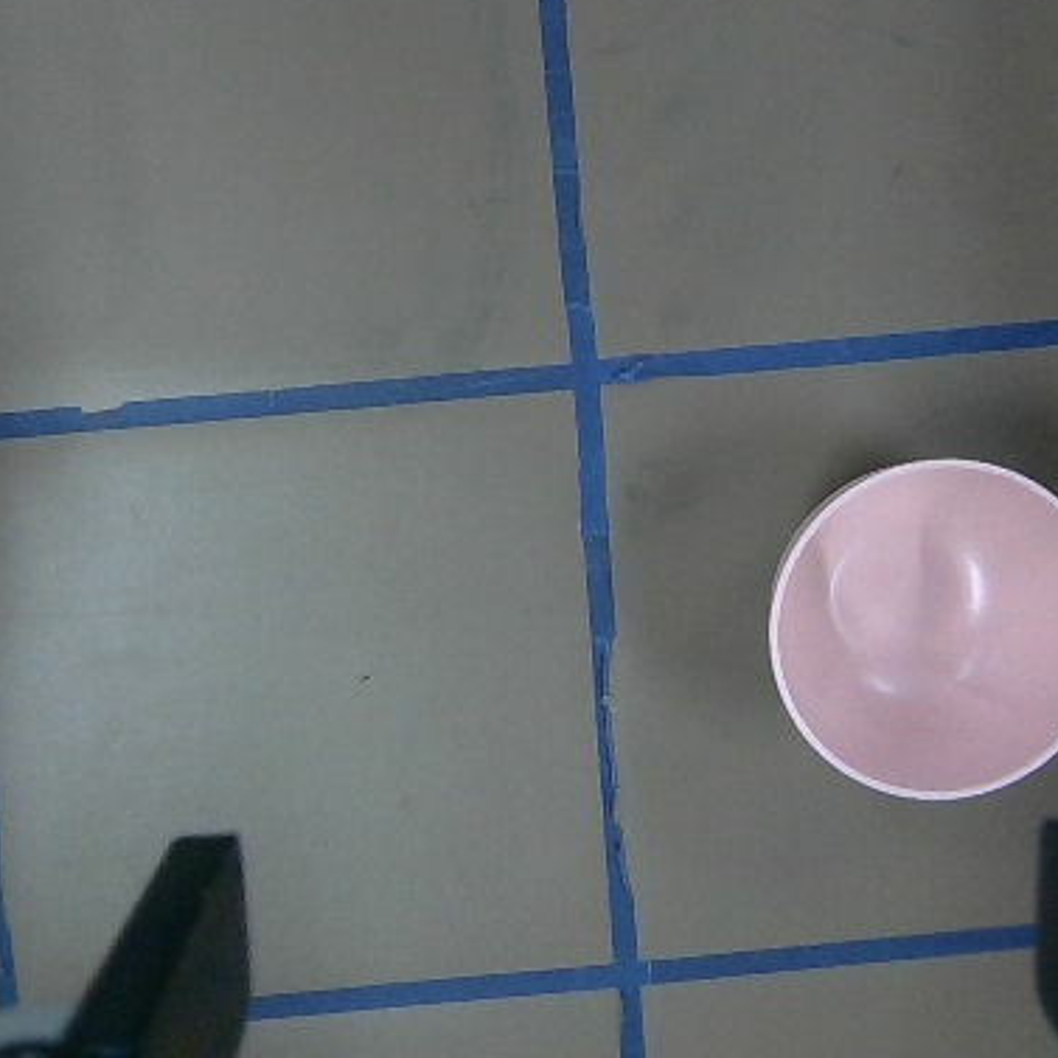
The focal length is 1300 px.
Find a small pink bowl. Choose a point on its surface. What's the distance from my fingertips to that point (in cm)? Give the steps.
Where the fingertips would meet: at (633, 858), depth: about 16.0 cm
Small pink bowl: at (944, 621), depth: about 50.1 cm
Ahead = object depth - fingertip depth = 50.1 - 16.0 = 34.1 cm
Right of the fingertips: about 14.5 cm
Down from the fingertips: about 3.2 cm
Straight-line distance = sqrt(ahead^2 + right^2 + down^2) = sqrt(34.1^2 + 14.5^2 + 3.2^2) = 37.2 cm
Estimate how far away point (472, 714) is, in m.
0.503
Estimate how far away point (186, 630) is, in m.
0.498
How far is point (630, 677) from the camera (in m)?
0.504
